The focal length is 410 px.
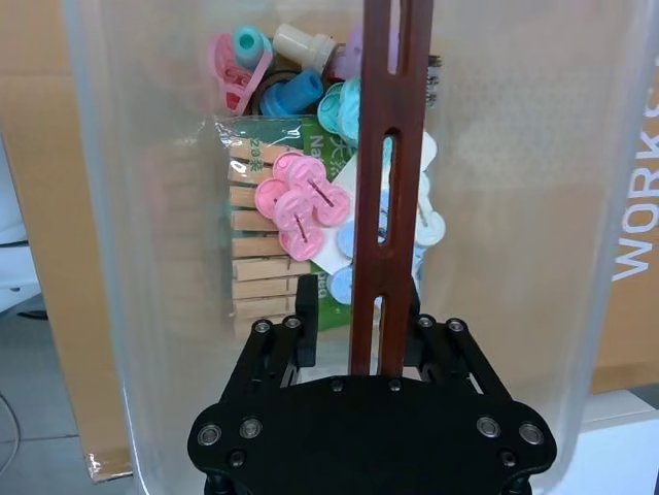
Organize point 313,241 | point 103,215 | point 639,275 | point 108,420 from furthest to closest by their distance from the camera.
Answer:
1. point 639,275
2. point 108,420
3. point 103,215
4. point 313,241

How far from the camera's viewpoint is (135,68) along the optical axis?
0.863 ft

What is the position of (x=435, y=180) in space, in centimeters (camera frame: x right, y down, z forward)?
(8.5, -5.3, 32.0)

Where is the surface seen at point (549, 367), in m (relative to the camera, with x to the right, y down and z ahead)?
(0.218, 0.118, 0.394)

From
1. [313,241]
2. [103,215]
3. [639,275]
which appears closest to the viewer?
[313,241]

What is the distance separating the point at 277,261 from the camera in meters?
0.261

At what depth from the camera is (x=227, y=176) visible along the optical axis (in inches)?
11.44

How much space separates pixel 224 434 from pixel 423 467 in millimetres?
52

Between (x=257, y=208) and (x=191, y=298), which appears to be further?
(x=191, y=298)

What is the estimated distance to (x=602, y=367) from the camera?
40.5 centimetres

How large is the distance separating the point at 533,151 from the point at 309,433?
1.003 feet

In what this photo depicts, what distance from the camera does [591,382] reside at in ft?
1.340

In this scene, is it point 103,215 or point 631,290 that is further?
point 631,290

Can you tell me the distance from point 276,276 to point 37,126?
0.185m

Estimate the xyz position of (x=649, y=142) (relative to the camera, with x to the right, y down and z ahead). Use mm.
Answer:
(273, -89, 340)

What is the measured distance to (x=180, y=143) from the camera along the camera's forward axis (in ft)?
0.920

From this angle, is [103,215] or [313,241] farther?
[103,215]

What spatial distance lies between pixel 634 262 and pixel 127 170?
44.1 cm

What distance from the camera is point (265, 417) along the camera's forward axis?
0.113 m

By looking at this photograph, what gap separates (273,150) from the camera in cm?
25.0

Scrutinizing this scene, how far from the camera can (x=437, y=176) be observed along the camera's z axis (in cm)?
31.9

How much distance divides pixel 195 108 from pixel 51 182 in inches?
4.30

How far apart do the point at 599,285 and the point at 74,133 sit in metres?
0.451
